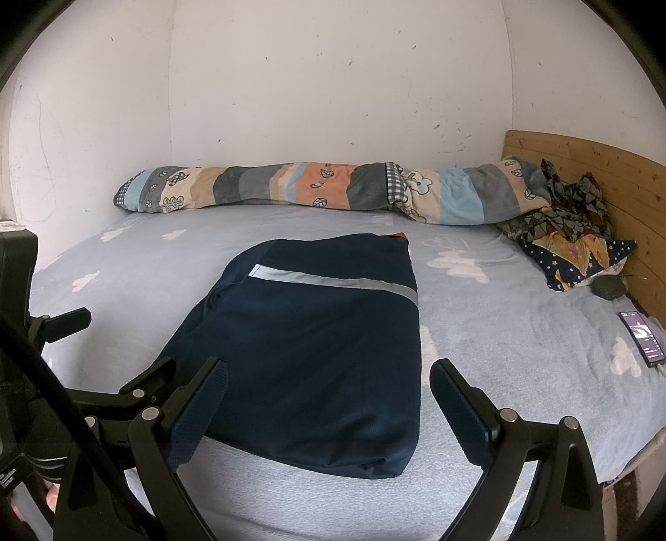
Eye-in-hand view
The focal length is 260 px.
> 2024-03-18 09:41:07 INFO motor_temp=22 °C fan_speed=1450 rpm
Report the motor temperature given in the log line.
22 °C
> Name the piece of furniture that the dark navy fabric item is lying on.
A bed
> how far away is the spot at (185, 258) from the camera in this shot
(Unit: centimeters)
Estimated at 49.4 centimetres.
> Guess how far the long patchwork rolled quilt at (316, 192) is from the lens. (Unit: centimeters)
I'd say 75.2 centimetres.
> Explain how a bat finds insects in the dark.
Many bats make high-pitched calls and listen for the echoes that bounce back from insects.
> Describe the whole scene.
A robot gripper with two black fingers is held over a bed with a light grey-blue cover, where a dark navy piece of fabric with a pale stripe lies in the middle. A long multicoloured patchwork roll runs along the white wall at the back. On the right are a wooden headboard, some patterned fabric and a phone.
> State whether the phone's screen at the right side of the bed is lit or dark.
Lit
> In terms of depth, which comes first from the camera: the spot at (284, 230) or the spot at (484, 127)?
The spot at (284, 230) is closer to the camera.
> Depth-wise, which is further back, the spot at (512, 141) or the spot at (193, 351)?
It would be the spot at (512, 141).
